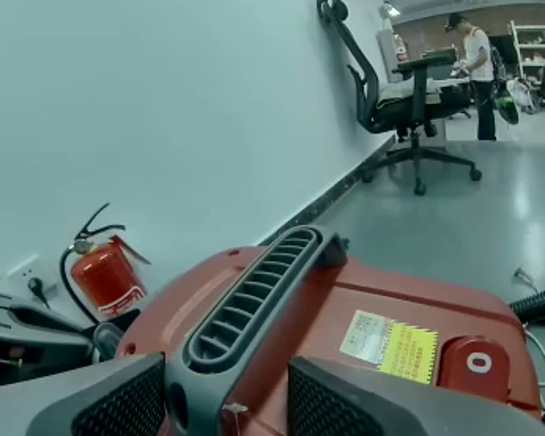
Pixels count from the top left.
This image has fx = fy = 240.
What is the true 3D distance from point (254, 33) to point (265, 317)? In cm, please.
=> 109.1 cm
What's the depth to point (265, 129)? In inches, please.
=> 36.3 in
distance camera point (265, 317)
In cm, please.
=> 9.5 cm
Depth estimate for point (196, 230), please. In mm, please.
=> 728 mm
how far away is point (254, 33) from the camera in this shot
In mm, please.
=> 848 mm
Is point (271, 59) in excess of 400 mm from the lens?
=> Yep
